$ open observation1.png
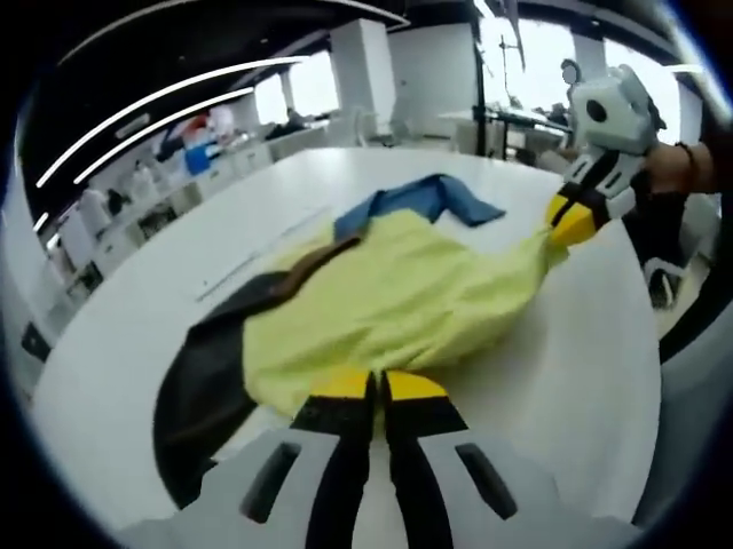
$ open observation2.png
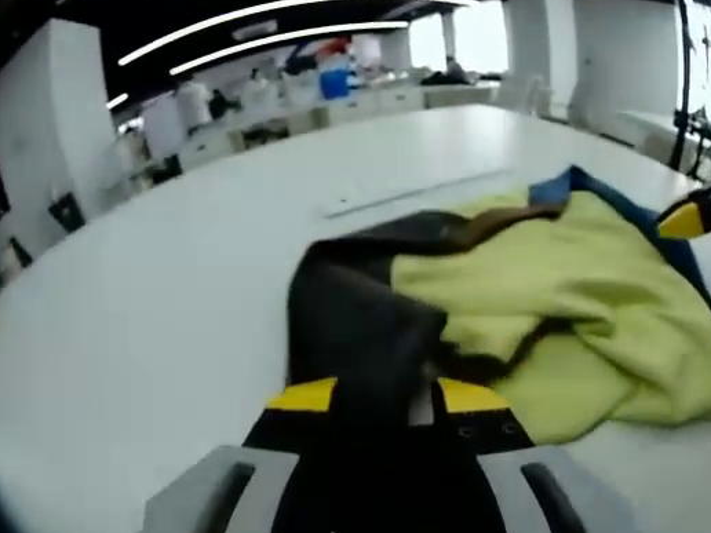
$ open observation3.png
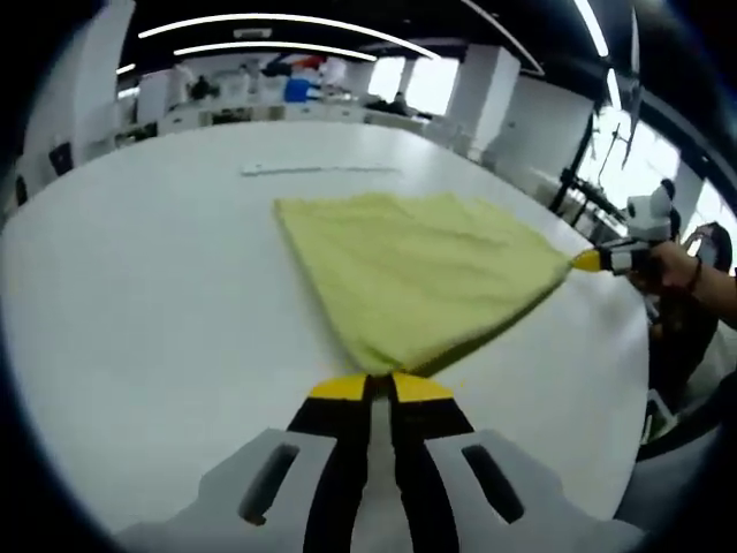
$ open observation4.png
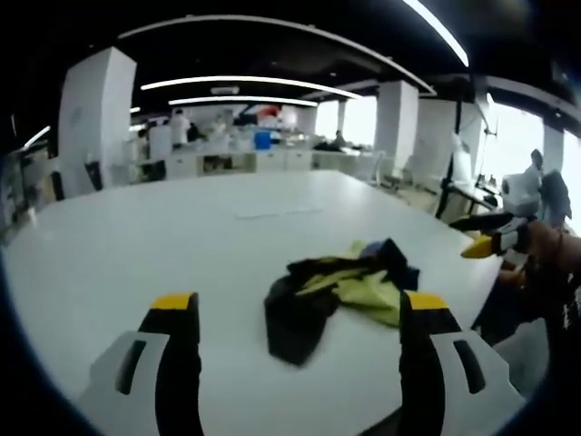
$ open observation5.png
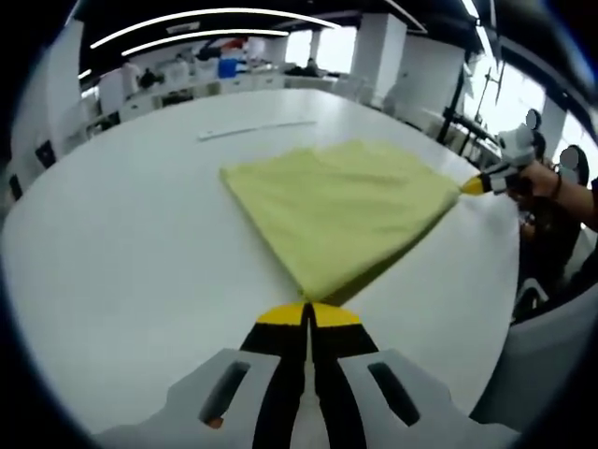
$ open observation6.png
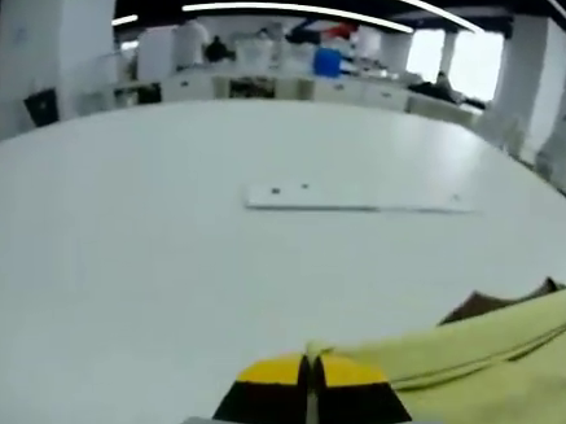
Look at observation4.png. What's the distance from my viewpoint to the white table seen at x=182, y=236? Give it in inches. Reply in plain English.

Roughly 17.3 inches.

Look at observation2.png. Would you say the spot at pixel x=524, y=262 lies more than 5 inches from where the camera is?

Yes

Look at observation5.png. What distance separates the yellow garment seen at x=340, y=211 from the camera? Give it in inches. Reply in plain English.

That's 8.2 inches.

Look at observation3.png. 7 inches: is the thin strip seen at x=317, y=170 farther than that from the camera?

Yes

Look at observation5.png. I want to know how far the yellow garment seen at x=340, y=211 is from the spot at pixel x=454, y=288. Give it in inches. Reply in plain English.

Somewhere around 6.1 inches.

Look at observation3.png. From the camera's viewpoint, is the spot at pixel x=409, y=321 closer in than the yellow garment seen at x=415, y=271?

Yes

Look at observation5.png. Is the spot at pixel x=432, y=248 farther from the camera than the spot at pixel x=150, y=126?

No

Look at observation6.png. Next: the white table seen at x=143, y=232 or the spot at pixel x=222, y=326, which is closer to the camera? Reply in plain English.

The spot at pixel x=222, y=326 sits closer.

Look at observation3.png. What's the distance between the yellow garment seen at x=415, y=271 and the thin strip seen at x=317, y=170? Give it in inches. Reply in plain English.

Around 10.3 inches, point to point.

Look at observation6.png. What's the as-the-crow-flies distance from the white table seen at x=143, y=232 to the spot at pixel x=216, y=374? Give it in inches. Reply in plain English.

approx 5.6 inches

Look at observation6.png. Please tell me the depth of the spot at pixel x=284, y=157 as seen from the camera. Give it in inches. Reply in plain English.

It's 14.4 inches away.

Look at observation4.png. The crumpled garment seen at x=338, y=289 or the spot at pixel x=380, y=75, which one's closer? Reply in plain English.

The crumpled garment seen at x=338, y=289 sits closer.

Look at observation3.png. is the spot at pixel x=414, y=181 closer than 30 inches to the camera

Yes

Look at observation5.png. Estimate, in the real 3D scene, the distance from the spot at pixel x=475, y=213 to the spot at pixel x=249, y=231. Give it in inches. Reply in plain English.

Roughly 15.0 inches.

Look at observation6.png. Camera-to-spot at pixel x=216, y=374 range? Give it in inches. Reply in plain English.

Depth: 4.6 inches.

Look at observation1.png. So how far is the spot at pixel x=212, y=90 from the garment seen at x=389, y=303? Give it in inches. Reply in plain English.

266.1 inches

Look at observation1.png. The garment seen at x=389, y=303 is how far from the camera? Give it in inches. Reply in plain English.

Looks like 9.0 inches.

